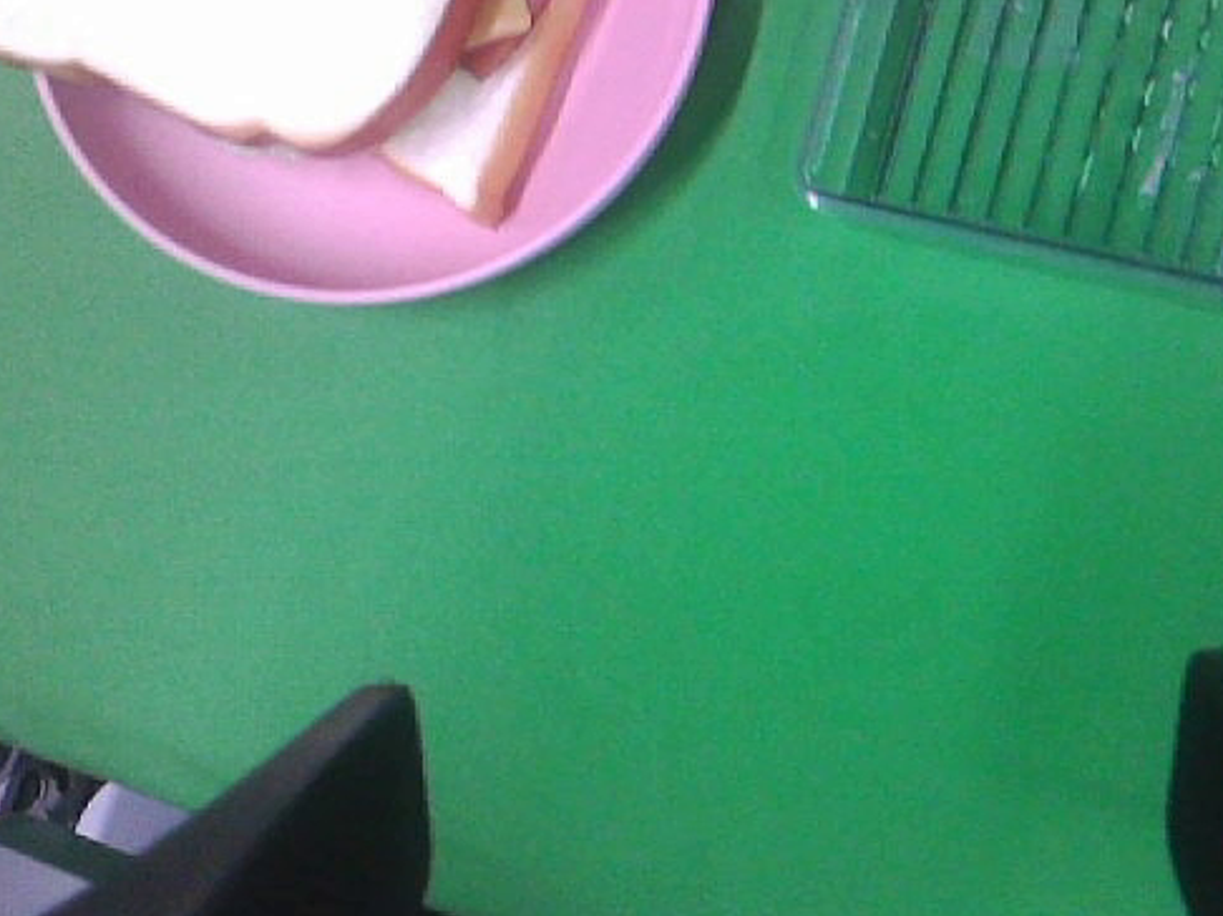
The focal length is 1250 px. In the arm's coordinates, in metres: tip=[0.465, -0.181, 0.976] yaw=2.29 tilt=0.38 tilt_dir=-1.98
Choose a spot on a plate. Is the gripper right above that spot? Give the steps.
Plate: at (343, 232)
Where the gripper would land: (900, 521)
Gap right in the image ≈ -0.167 m
Gap up in the image ≈ 0.084 m
Image right, in the arm's axes = (cos(yaw), sin(yaw)) = (cos(2.29), sin(2.29)) = (-0.659, 0.752)
Image up, in the arm's axes = (-sin(yaw), cos(yaw)) = (-0.752, -0.659)
Move = gap right × image right + gap up × image up = -0.167 × (-0.659, 0.752) + 0.084 × (-0.752, -0.659) = (0.047, -0.181) m
Target = tip + move = (0.465, -0.181) + (0.047, -0.181) = (0.512, -0.362) m
Length of the move = √(0.047² + (-0.181)²) = 0.187 m
Lined up (within 0.02 m)? 0.187 ≥ 0.02, so no
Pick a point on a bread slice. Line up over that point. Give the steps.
Bread slice: at (293, 11)
Where the gripper would land: (900, 521)
Gap right in the image ≈ -0.162 m
Gap up in the image ≈ 0.138 m
Image right, in the arm's axes = (cos(yaw), sin(yaw)) = (cos(2.29), sin(2.29)) = (-0.659, 0.752)
Image up, in the arm's axes = (-sin(yaw), cos(yaw)) = (-0.752, -0.659)
Move = gap right × image right + gap up × image up = -0.162 × (-0.659, 0.752) + 0.138 × (-0.752, -0.659) = (0.003, -0.213) m
Target = tip + move = (0.465, -0.181) + (0.003, -0.213) = (0.468, -0.394) m
Length of the move = √(0.003² + (-0.213)²) = 0.213 m
Already lined up (within 0.02 m)? 0.213 ≥ 0.02, so no
